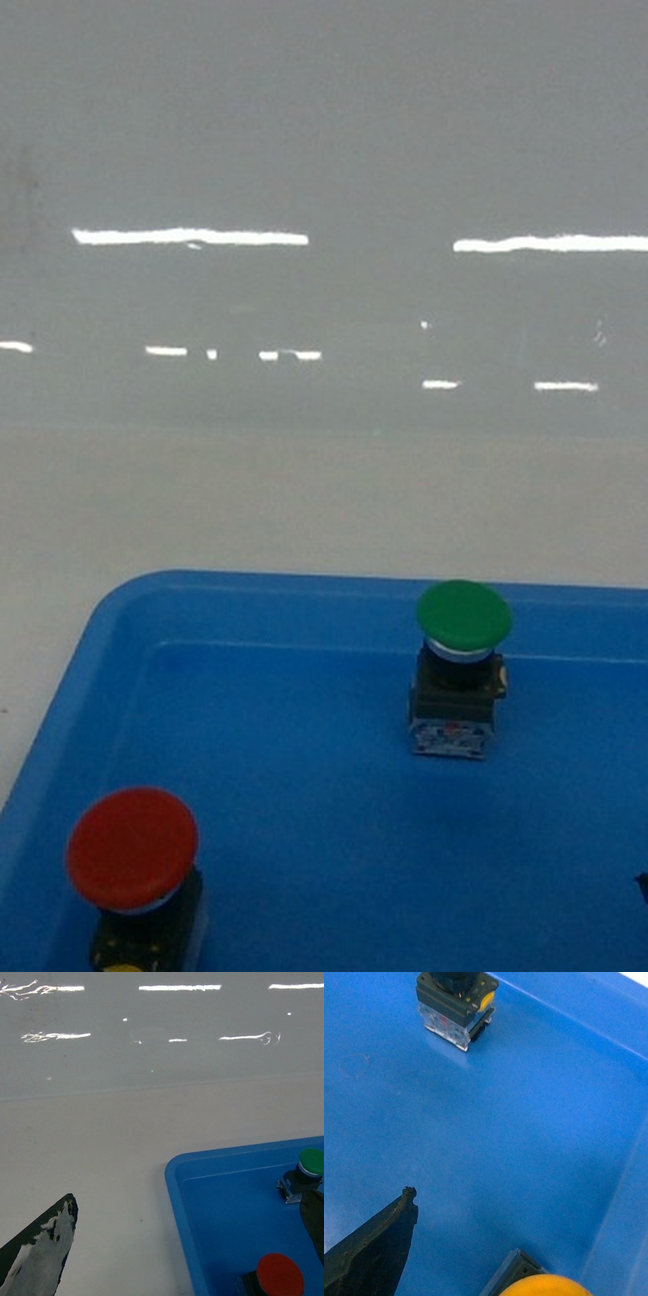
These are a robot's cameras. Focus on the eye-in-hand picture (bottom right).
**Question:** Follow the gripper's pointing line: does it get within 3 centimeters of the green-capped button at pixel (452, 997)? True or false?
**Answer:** False

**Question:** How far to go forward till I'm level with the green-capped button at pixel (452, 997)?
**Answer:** ~9.0 centimeters

